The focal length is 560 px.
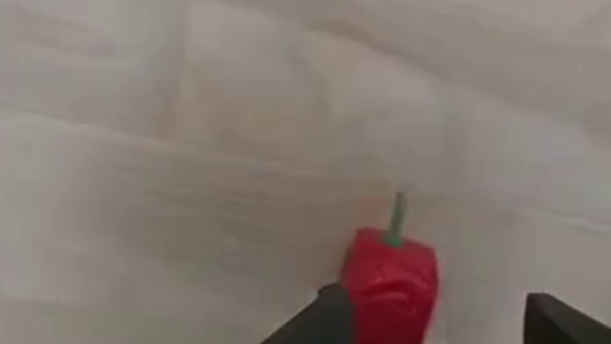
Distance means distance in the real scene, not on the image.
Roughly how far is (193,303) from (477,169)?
0.271ft

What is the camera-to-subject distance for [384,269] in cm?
12.2

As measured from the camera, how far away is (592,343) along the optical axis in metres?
0.075

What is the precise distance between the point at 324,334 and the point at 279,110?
0.072 meters

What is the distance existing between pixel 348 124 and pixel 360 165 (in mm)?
11

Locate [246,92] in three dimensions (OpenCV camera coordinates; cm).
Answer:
(-1.3, -1.9, 14.0)

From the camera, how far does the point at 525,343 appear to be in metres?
0.098

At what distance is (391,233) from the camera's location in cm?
14.5

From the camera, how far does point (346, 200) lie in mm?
144

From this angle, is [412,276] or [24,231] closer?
[412,276]

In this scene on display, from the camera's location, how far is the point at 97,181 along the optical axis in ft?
0.471

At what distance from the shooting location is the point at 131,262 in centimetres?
14.7

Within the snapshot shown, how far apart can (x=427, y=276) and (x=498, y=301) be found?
0.040 m

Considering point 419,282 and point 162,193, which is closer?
point 419,282

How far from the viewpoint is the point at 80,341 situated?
151 millimetres

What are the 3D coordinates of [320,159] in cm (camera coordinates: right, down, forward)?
(0.4, -0.3, 14.2)

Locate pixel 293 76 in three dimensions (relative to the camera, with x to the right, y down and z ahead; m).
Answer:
(-0.002, -0.023, 0.139)

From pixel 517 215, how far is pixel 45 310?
0.125m

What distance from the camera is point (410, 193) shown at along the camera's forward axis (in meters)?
0.144

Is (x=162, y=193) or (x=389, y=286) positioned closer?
(x=389, y=286)
